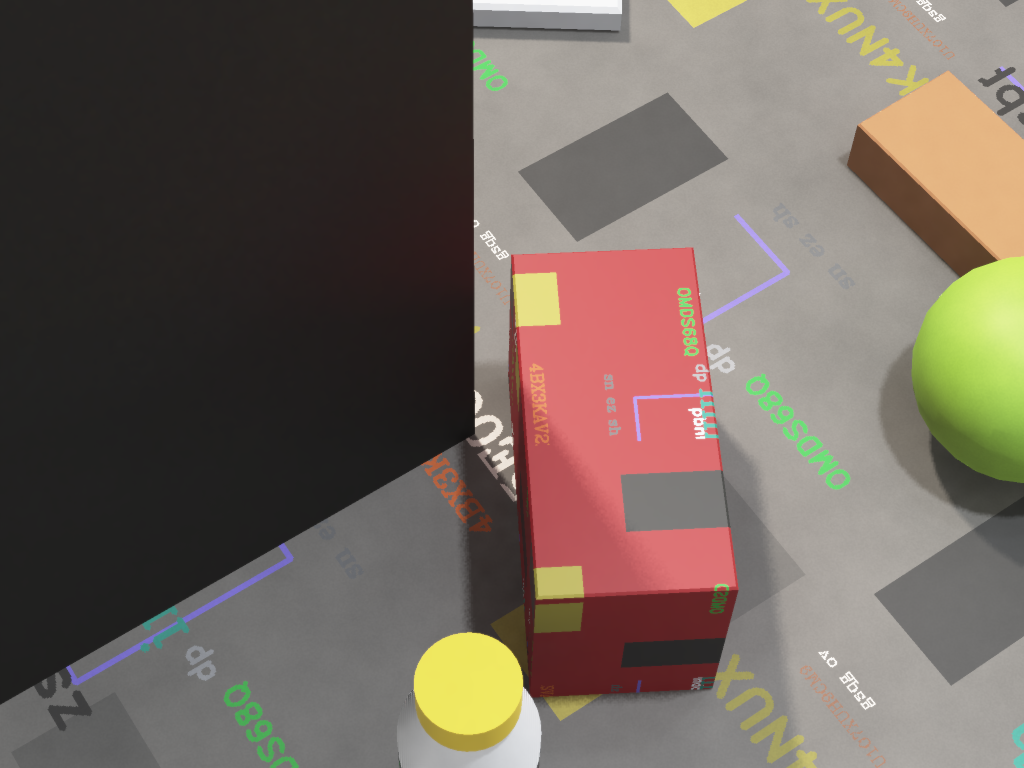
Prompt: What depth does the camera see the point at column 970, row 697 at in mm?
Response: 656mm, roughly.

Prompt: What is the distance between the camera and the box at column 947, row 172 in mm?
Response: 739mm or so.

Prompt: Pick the farther one: the point at column 370, row 244 or the point at column 517, row 603.
Response: Probably the point at column 517, row 603.

Prompt: Out of the point at column 706, row 372 and the point at column 67, row 291, which is closer in?
Response: The point at column 67, row 291 is in front.

Prompt: Distance from the bottle at column 468, row 709 to the box at column 947, row 172 in mm?
Response: I'd say 326mm.

Prompt: Compute the depth of the bottle at column 468, row 709 in camera coordinates. (Unit: mm)
Response: About 526mm.

